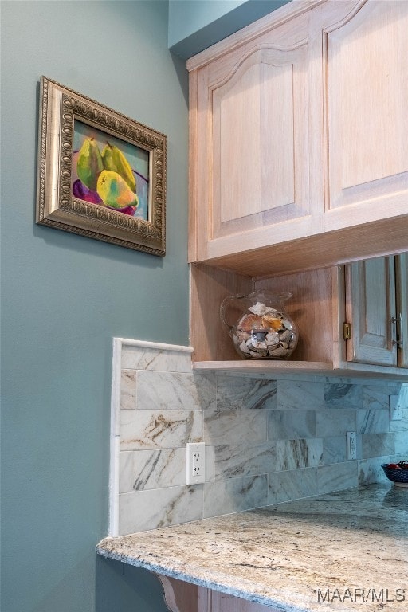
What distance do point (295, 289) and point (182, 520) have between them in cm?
77

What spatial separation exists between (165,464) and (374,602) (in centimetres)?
70

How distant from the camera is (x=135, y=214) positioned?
1.56 m

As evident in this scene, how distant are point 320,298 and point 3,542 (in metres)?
1.08

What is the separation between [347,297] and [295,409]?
52 centimetres

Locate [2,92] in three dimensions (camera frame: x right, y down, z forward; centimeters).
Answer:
(-46, -48, 130)

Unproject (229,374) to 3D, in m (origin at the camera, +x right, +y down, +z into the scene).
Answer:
(0.08, 0.21, 1.77)

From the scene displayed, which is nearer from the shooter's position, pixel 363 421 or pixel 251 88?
pixel 251 88

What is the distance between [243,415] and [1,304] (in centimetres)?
88

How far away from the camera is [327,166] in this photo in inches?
55.9

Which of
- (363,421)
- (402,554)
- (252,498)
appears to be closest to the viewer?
(402,554)

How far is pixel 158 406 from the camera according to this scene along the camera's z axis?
5.07 ft

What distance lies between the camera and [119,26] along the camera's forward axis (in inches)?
62.2

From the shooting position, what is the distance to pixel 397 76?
4.23 ft

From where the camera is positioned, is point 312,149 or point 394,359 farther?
point 394,359

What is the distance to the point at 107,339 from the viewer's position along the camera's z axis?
1.45 metres

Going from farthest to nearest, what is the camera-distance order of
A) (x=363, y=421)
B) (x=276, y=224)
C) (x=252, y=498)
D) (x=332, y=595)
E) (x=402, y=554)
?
(x=363, y=421) → (x=252, y=498) → (x=276, y=224) → (x=402, y=554) → (x=332, y=595)

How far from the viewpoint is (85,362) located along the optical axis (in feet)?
4.58

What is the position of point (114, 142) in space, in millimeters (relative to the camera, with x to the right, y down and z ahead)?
(-239, -437, 1523)

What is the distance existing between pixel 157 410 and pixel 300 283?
2.02 ft

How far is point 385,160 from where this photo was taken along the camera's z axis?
1.30 metres

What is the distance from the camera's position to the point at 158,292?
1.61 m
